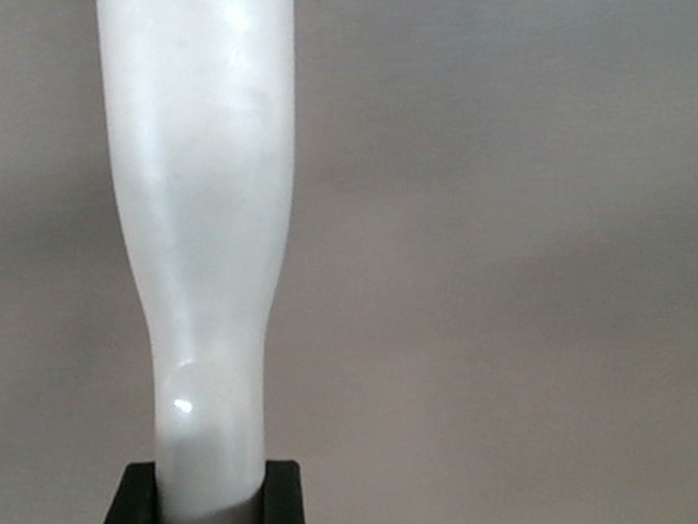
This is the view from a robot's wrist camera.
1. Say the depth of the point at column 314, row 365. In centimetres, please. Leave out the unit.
27.3
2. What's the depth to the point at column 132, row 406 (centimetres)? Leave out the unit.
27.1
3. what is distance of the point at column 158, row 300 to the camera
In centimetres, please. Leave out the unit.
13.9
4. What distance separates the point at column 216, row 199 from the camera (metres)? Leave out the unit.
0.133
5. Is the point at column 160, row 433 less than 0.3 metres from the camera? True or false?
true
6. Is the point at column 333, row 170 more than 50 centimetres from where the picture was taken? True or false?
false
